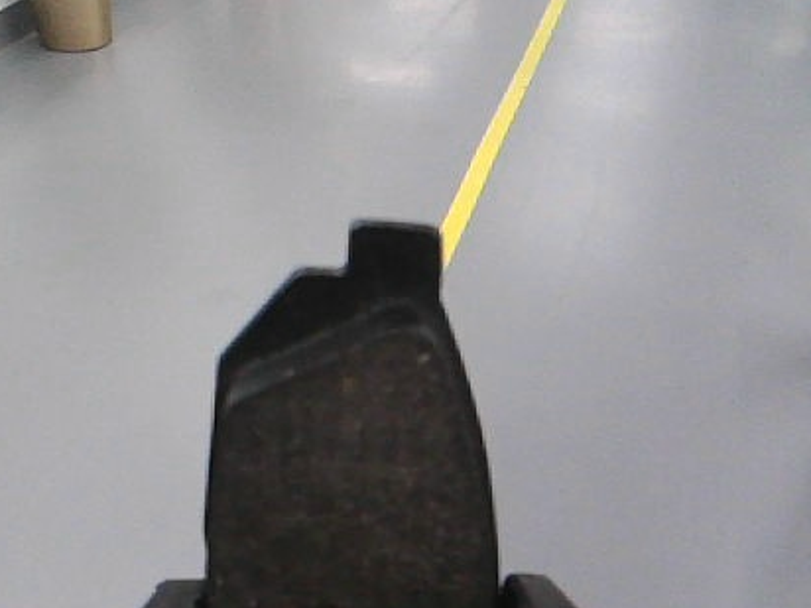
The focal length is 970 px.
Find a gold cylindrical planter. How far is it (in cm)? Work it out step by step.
Position in the image: (85, 16)
Endpoints: (34, 8), (109, 8)
Size in pixels = 109 - 34 = 75 px
Real size ≈ 24.1 cm
Depth = focal length × real size / size in pixels = 970 × 24.1 / 75 = 311.7 cm
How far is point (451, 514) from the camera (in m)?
0.123
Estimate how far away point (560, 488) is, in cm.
163.0
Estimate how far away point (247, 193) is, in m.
2.450
